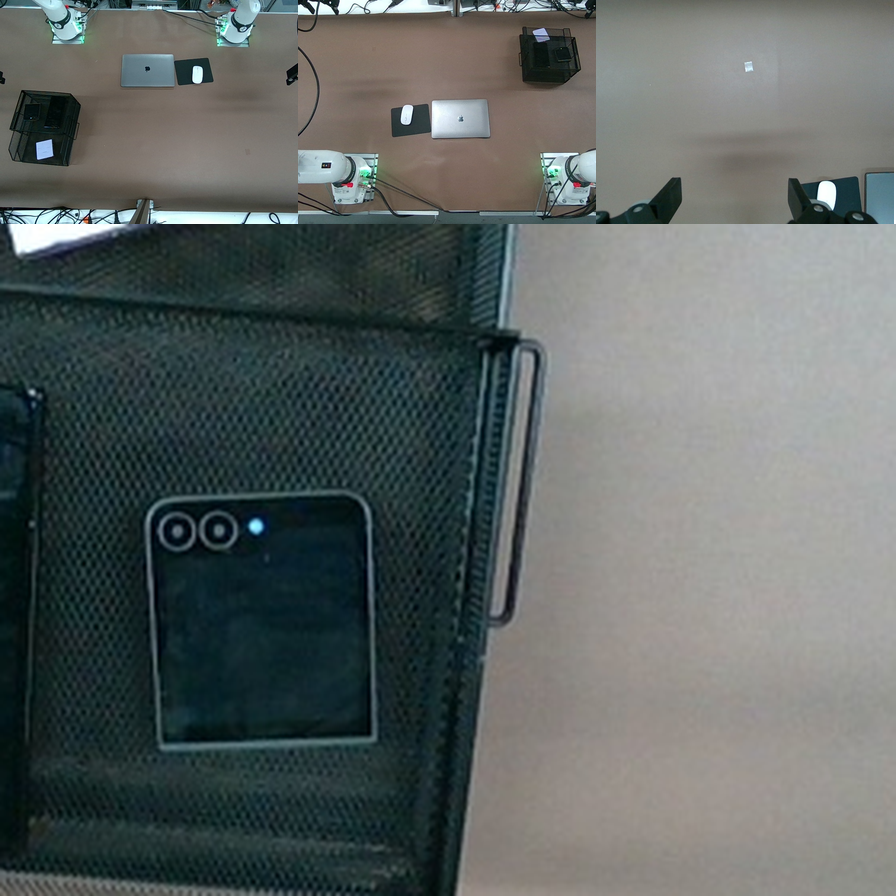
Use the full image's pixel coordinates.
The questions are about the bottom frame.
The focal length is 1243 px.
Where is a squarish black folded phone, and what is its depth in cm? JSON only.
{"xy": [261, 619], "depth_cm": 39.7}
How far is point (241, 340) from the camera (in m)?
0.39
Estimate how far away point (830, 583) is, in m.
0.53
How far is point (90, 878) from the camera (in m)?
0.42
